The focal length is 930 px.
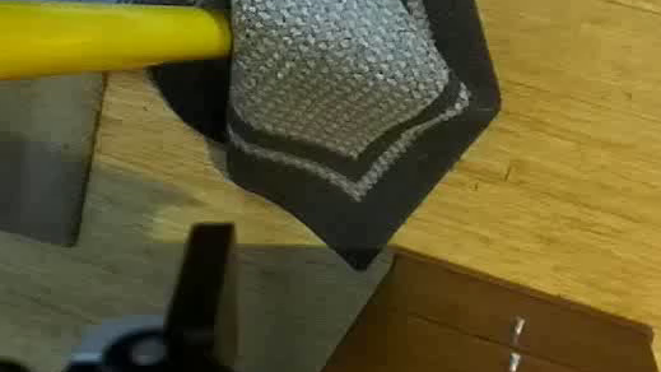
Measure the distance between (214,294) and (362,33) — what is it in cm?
111.7

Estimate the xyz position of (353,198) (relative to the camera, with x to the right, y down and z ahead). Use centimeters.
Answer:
(3.5, 1.8, 144.2)

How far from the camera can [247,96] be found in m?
1.28

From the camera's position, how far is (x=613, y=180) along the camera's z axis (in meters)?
1.36

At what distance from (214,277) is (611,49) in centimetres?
127.3

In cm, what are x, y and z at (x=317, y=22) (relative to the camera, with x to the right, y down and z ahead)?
(-1.7, -21.2, 120.0)

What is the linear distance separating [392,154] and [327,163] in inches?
3.91

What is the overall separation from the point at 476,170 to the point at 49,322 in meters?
0.79

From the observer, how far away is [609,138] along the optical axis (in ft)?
4.43

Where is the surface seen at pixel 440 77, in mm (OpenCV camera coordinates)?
(153, -153, 1310)

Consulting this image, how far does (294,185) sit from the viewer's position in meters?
1.44

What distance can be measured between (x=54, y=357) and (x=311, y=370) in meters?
0.47

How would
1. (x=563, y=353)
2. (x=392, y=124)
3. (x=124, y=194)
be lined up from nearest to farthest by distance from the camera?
(x=563, y=353), (x=392, y=124), (x=124, y=194)

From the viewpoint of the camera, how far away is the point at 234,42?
1.21 m

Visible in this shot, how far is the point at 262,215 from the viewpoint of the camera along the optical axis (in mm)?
1495

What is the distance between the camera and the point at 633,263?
1.38 metres

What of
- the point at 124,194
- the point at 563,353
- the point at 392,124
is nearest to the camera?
the point at 563,353

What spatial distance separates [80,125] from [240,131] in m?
0.34

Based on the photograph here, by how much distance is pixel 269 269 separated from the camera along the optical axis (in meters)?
1.51

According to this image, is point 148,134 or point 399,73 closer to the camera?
point 399,73

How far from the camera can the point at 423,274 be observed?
1341mm
